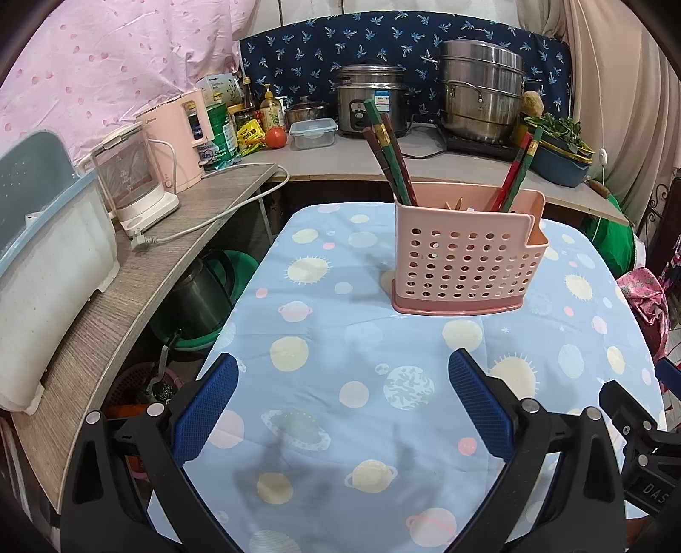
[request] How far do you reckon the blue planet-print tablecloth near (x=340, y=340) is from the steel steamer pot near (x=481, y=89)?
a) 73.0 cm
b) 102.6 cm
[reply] a
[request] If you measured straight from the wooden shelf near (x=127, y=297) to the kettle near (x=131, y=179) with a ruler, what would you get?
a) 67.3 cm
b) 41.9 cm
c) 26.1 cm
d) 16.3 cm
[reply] b
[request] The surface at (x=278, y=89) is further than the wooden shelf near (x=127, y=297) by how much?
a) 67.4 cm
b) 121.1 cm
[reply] a
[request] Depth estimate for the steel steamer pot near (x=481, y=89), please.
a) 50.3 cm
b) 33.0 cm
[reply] a
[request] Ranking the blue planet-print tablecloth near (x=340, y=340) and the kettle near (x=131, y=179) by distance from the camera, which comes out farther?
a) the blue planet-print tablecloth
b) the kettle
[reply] b
